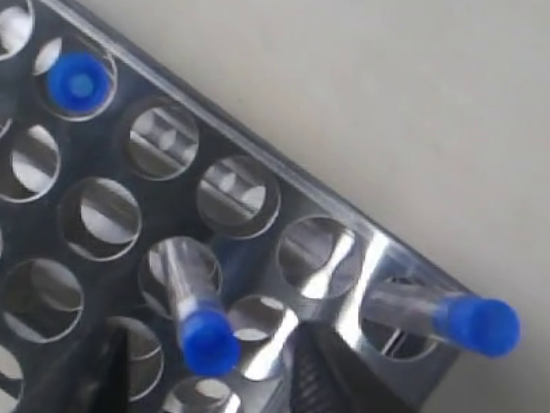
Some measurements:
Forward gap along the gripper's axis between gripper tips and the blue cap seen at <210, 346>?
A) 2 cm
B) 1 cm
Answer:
A
